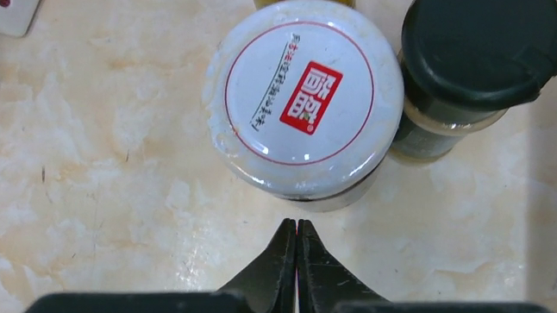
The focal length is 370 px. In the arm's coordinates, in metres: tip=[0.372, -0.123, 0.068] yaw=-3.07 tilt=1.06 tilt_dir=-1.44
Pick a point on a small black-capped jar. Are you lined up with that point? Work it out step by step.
Small black-capped jar: at (485, 21)
Spot straight below the gripper: (307, 234)
Gap right in the image: about 0.056 m
Gap up in the image: about 0.050 m
Image right, in the arm's axes = (cos(yaw), sin(yaw)) = (cos(-3.07), sin(-3.07)) = (-0.997, -0.072)
Image up, in the arm's axes = (-sin(yaw), cos(yaw)) = (0.072, -0.997)
Move = gap right * image right + gap up * image up = 0.056 * (-0.997, -0.072) + 0.050 * (0.072, -0.997) = (-0.052, -0.054) m
Goal = tip + move = (0.372, -0.123) + (-0.052, -0.054) = (0.320, -0.177) m
Distance to move = sqrt((-0.052)^2 + (-0.054)^2) = 0.075 m
Lined up (within 0.02 m)? 0.075 >= 0.02, so no
